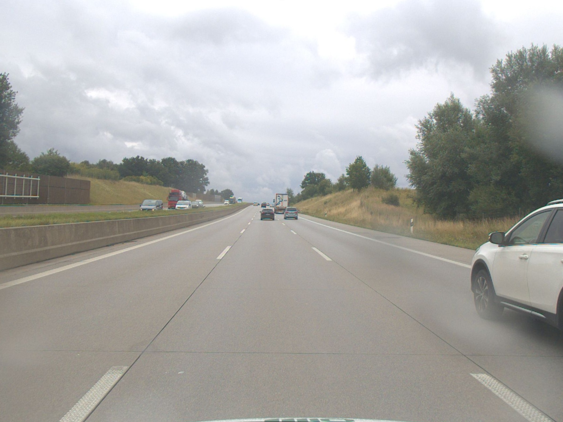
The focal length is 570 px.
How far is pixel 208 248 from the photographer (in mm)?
22087

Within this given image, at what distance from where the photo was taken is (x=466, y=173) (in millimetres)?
54048

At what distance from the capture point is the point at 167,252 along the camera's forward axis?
19591 mm

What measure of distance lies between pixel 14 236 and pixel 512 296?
1211 centimetres

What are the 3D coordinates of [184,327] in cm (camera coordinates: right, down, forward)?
(-128, 146, 746)

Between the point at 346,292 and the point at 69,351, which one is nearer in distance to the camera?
the point at 69,351

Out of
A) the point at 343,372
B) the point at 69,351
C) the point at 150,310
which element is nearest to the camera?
the point at 343,372

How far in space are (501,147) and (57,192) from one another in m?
52.8

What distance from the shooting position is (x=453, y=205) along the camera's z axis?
55880 mm

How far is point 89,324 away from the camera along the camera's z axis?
7.49 meters

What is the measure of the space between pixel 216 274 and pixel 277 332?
6.46 metres

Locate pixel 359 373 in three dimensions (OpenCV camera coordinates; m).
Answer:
(0.74, 1.46, 5.36)

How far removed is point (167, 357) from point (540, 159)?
118ft

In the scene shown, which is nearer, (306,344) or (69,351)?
(69,351)

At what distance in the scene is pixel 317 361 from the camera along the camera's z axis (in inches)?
231

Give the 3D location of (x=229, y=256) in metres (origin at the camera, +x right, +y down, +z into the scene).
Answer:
(-1.70, 1.41, 18.49)

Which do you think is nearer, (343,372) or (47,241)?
(343,372)

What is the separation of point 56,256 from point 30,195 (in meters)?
51.2

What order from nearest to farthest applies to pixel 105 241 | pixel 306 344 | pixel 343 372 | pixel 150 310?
pixel 343 372, pixel 306 344, pixel 150 310, pixel 105 241

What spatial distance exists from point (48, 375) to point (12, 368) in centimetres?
49

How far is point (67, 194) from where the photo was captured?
75599 millimetres

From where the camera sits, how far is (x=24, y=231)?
1514 centimetres

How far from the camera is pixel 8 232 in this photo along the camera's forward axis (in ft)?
46.7
